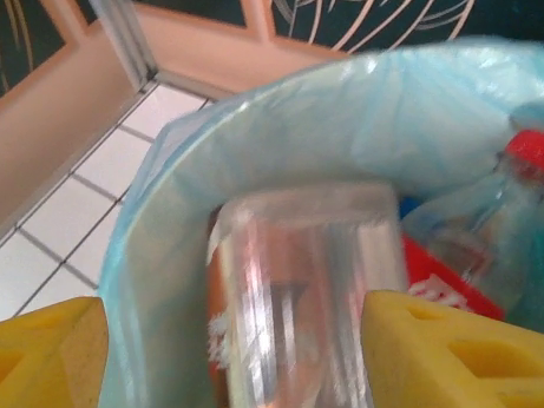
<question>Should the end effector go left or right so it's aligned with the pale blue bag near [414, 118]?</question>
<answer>right</answer>
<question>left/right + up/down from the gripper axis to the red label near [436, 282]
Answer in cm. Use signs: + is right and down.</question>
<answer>(9.1, 7.1)</answer>
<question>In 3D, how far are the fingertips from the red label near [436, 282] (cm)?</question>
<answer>14.5</answer>
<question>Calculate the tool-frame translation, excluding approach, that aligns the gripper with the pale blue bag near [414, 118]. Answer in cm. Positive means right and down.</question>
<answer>(10.1, 2.5)</answer>
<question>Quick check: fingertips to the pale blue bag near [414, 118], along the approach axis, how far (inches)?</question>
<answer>6.4</answer>
